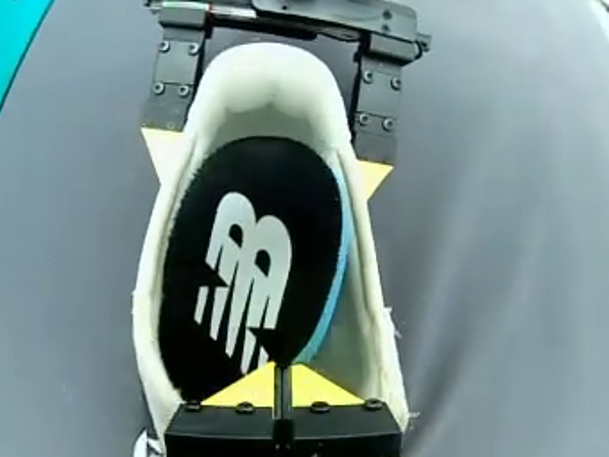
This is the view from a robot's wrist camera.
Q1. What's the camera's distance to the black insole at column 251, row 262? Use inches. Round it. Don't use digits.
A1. Five inches.

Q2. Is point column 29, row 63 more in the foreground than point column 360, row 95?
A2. No.

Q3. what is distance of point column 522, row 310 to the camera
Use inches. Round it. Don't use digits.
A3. Nine inches.

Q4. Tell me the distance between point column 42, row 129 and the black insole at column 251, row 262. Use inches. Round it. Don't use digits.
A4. Eight inches.

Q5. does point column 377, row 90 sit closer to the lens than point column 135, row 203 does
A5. Yes.

